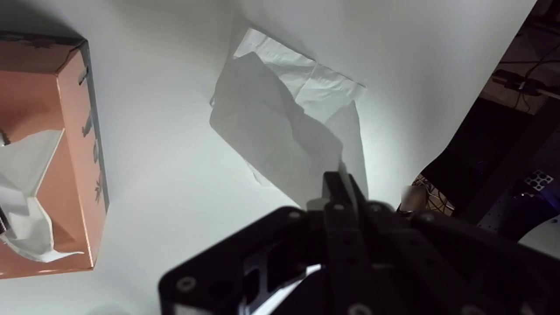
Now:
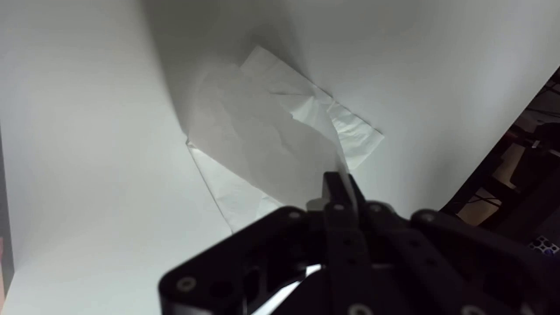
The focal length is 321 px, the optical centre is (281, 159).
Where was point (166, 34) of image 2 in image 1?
[188, 28]
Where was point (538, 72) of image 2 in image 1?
[507, 19]
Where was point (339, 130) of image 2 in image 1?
[326, 87]
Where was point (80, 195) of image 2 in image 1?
[146, 146]
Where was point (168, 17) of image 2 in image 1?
[188, 17]
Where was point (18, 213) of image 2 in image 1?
[111, 159]
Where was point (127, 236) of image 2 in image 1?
[180, 176]
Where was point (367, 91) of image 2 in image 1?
[343, 52]
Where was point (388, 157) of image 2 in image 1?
[375, 106]
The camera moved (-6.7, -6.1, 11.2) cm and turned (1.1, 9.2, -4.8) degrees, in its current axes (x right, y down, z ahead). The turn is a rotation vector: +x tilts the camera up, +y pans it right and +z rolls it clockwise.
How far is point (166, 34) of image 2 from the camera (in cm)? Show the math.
Same point in image 1: (188, 28)
Lens distortion: small
Corrected for the turn = (188, 28) rotated by (-1.1, -9.2, 4.8) degrees = (142, 18)
Shift in x = 142 − 166 = -24 px
Pixels from centre = 142 − 281 = -139 px
Depth = (focal length × move right − pixels from centre × move ahead) ÷ shift = (321 × (-6.7) − (-139) × 11.2) ÷ (-24) = (-2150.7 − (-1556.8)) ÷ (-24) = -593.9 ÷ (-24) = 24.7 cm
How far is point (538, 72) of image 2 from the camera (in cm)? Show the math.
Same point in image 1: (507, 19)
Lens distortion: small
Corrected for the turn = (507, 19) rotated by (-1.1, -9.2, 4.8) degrees = (445, 54)
Shift in x = 445 − 538 = -93 px
Pixels from centre = 445 − 281 = 164 px
Depth = (focal length × move right − pixels from centre × move ahead) ÷ shift = (321 × (-6.7) − 164 × 11.2) ÷ (-93) = (-2150.7 − 1836.8) ÷ (-93) = -3987.5 ÷ (-93) = 42.9 cm
